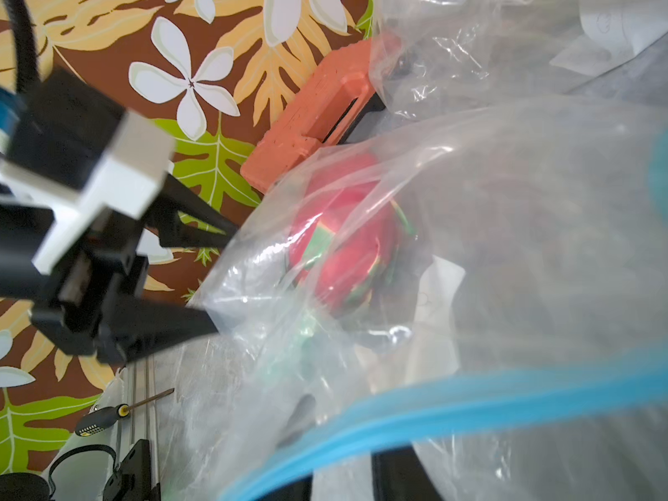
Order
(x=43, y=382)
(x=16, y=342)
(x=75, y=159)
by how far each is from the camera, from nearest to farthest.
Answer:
(x=75, y=159)
(x=16, y=342)
(x=43, y=382)

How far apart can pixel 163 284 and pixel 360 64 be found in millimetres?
465

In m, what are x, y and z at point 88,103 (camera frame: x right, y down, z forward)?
(-0.094, -0.053, 0.110)

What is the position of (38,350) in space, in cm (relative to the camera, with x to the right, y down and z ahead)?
(-45.1, 14.3, 43.8)

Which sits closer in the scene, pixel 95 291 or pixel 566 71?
pixel 95 291

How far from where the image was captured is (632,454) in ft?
0.400

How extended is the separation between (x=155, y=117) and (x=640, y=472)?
22.42 inches

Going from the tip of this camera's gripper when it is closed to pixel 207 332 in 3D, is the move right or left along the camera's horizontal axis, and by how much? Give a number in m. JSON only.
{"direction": "left", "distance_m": 0.087}

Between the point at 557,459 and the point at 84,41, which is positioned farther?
the point at 84,41

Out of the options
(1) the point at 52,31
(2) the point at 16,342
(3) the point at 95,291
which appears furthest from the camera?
(2) the point at 16,342

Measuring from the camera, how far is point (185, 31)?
0.408m

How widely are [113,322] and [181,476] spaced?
0.759ft

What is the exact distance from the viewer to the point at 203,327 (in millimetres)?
184

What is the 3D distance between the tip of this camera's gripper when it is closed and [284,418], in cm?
17.5

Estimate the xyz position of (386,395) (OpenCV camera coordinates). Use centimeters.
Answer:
(3.6, 9.2, 19.0)

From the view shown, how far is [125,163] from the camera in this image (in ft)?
0.363

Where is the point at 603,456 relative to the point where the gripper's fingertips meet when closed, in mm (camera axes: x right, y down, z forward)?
(122, 39, 32)

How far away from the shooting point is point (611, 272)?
15.6cm

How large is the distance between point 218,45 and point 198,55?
3.5cm

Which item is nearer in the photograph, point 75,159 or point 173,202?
point 75,159

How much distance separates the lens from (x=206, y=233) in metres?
0.237

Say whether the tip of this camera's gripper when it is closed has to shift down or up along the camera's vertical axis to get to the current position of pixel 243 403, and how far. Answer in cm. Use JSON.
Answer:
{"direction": "down", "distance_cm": 9.2}

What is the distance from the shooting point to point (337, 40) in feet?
1.746

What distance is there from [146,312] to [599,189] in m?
0.290

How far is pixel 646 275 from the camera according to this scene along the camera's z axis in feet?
0.480

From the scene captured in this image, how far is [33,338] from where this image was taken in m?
0.431

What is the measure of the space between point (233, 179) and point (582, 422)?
52.5 cm
